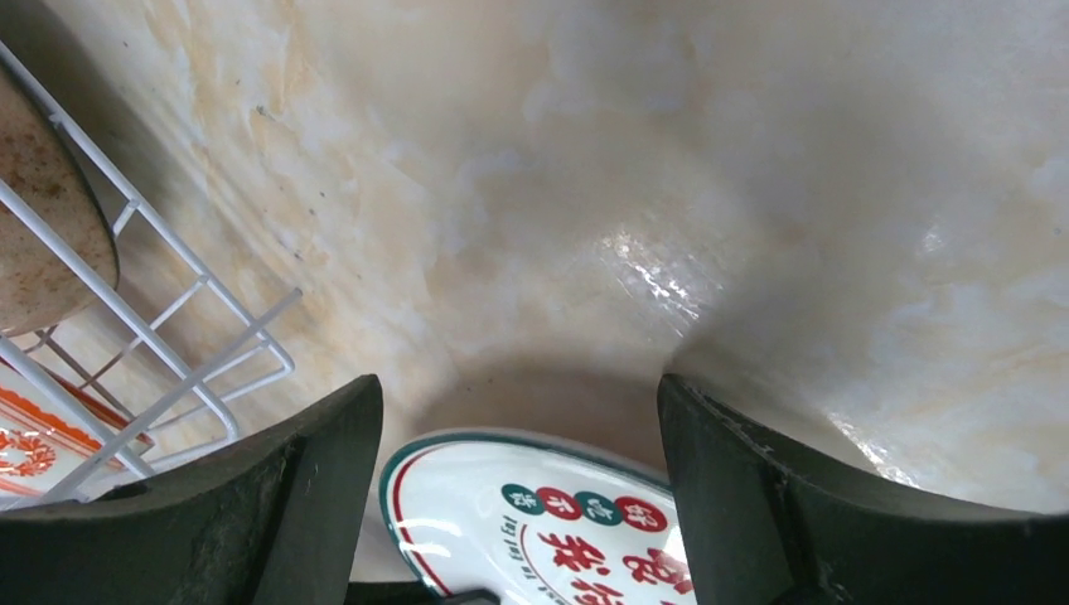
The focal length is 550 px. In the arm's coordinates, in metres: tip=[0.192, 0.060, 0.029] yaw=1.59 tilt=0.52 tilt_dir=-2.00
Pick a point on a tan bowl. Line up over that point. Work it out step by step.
Tan bowl: pixel (46, 295)
Spot straight below the gripper: (549, 342)
Error right in the picture ≈ -0.157 m
Error up in the picture ≈ 0.000 m
Picture right, in the arm's axes = (cos(yaw), sin(yaw)) = (cos(1.59), sin(1.59)) = (-0.019, 1.000)
Picture up, in the arm's axes = (-sin(yaw), cos(yaw)) = (-1.000, -0.019)
Move = error right × picture right + error up × picture up = -0.157 × (-0.019, 1.000) + 0.000 × (-1.000, -0.019) = (0.003, -0.157) m
Target = tip + move = (0.192, 0.060) + (0.003, -0.157) = (0.195, -0.097) m
Distance to move = √(0.003² + (-0.157)²) = 0.157 m
Lined up already (within 0.02 m)? 0.157 ≥ 0.02, so no
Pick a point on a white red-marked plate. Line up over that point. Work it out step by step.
White red-marked plate: pixel (532, 519)
Spot straight below the gripper: (549, 342)
Error right in the picture ≈ 0.000 m
Error up in the picture ≈ -0.080 m
Picture right, in the arm's axes = (cos(yaw), sin(yaw)) = (cos(1.59), sin(1.59)) = (-0.019, 1.000)
Picture up, in the arm's axes = (-sin(yaw), cos(yaw)) = (-1.000, -0.019)
Move = error right × picture right + error up × picture up = 0.000 × (-0.019, 1.000) + (-0.080) × (-1.000, -0.019) = (0.080, 0.002) m
Target = tip + move = (0.192, 0.060) + (0.080, 0.002) = (0.272, 0.062) m
Distance to move = √(0.080² + 0.002²) = 0.080 m
Lined up already (within 0.02 m)? 0.080 ≥ 0.02, so no
